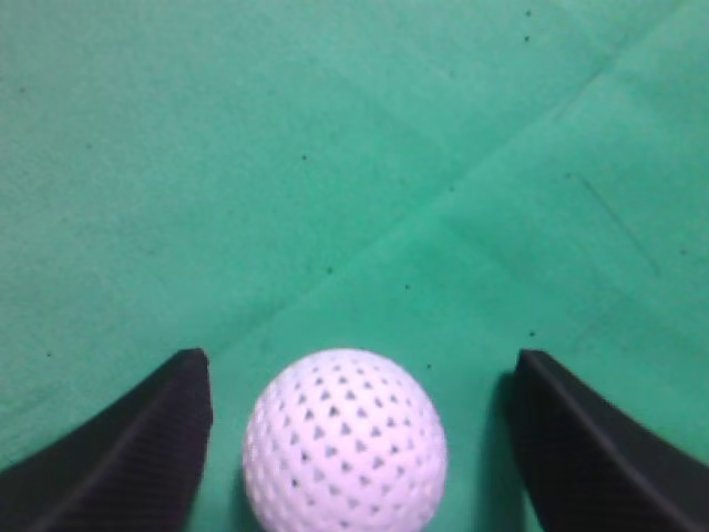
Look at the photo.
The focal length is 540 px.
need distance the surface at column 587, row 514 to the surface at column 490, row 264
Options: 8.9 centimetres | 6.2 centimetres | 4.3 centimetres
6.2 centimetres
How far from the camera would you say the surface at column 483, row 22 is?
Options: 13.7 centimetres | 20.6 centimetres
13.7 centimetres
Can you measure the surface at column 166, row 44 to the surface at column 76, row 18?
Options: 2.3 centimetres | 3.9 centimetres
2.3 centimetres
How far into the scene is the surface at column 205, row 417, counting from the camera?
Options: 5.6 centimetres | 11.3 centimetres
11.3 centimetres
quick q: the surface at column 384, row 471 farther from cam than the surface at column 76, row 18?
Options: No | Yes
No
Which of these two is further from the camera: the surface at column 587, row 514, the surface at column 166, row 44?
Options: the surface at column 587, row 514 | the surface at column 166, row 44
the surface at column 166, row 44
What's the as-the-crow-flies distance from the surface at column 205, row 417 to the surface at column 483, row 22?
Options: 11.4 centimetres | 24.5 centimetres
11.4 centimetres
